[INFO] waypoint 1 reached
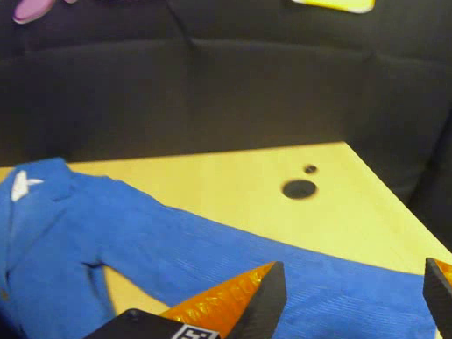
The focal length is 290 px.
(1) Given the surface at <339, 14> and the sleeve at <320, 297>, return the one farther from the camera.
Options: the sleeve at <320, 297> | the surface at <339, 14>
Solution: the surface at <339, 14>
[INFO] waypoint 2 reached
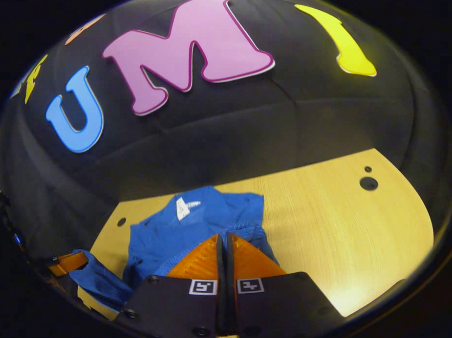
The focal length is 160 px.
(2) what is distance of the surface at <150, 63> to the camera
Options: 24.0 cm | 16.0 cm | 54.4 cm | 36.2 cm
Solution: 24.0 cm
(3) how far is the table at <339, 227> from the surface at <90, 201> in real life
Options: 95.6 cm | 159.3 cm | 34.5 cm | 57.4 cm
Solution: 95.6 cm
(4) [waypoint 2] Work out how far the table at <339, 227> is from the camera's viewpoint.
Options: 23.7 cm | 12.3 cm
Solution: 23.7 cm
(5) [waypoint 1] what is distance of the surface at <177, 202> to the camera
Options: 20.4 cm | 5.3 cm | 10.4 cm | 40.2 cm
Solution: 40.2 cm
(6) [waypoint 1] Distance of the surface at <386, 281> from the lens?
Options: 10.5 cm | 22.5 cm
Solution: 22.5 cm
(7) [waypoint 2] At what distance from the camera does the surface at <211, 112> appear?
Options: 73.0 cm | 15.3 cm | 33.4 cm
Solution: 33.4 cm
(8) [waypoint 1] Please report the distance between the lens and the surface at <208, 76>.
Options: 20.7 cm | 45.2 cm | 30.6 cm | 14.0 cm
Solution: 45.2 cm
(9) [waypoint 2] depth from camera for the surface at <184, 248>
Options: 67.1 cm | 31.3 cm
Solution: 31.3 cm
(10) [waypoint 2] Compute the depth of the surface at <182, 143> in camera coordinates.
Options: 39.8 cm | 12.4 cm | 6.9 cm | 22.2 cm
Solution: 39.8 cm
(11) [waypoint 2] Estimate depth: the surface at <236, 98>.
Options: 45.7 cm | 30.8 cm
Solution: 30.8 cm
